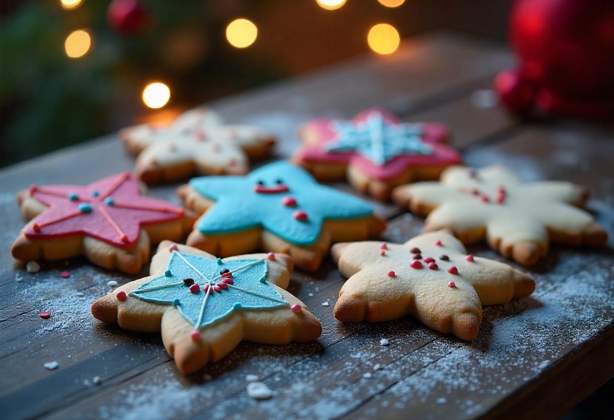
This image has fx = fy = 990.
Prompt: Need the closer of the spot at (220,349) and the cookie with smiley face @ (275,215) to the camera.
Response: the spot at (220,349)

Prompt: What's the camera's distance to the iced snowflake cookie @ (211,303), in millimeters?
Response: 373 mm

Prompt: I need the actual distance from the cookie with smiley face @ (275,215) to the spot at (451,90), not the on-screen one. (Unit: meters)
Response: 0.213 m

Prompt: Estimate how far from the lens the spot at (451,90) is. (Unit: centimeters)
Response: 59.9 cm

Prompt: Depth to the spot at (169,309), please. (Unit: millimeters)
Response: 372 mm

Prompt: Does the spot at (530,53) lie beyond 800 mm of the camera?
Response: no

